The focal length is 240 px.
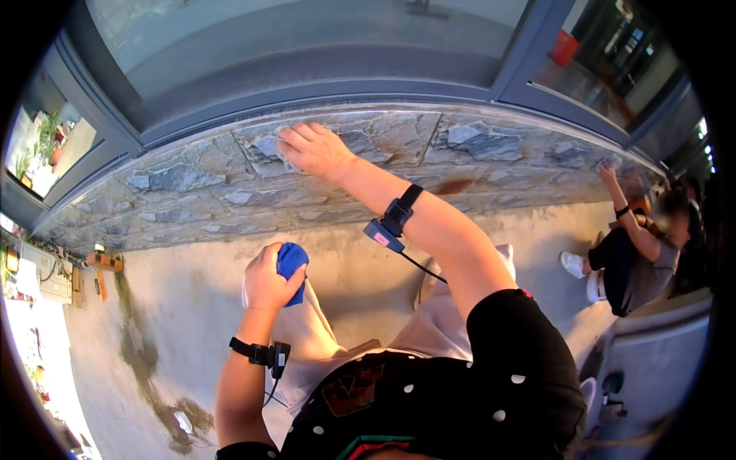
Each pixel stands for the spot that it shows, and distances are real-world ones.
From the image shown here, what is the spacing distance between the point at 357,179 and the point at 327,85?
17.4 cm

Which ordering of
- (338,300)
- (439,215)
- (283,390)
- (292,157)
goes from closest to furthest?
(439,215), (292,157), (283,390), (338,300)

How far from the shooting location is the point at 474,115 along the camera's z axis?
39.8 centimetres

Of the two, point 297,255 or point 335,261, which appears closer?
point 297,255

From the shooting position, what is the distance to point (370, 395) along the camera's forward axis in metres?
0.259

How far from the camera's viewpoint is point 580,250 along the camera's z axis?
3.283 ft

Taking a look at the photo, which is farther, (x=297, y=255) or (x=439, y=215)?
(x=297, y=255)

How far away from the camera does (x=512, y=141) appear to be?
478 millimetres

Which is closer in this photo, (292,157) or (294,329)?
(292,157)

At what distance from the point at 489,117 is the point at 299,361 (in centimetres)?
63.0

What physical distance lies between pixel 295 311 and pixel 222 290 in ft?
1.992

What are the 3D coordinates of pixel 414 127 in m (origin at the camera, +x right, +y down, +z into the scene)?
(0.107, -0.207, 0.425)

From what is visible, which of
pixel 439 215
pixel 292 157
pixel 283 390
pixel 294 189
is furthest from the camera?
pixel 294 189

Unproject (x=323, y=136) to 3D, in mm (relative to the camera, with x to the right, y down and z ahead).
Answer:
(-62, -158, 365)

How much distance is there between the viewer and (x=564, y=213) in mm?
1041

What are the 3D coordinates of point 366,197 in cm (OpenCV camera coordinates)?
(1.1, -5.6, 37.6)

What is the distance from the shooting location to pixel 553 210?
1.036m

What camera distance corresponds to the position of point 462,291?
28.1 cm

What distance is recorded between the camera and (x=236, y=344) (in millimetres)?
332

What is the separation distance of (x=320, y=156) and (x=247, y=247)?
69.2cm

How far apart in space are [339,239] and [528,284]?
0.936 m

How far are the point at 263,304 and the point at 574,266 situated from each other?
1.495 meters

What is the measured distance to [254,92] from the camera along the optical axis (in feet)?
1.059
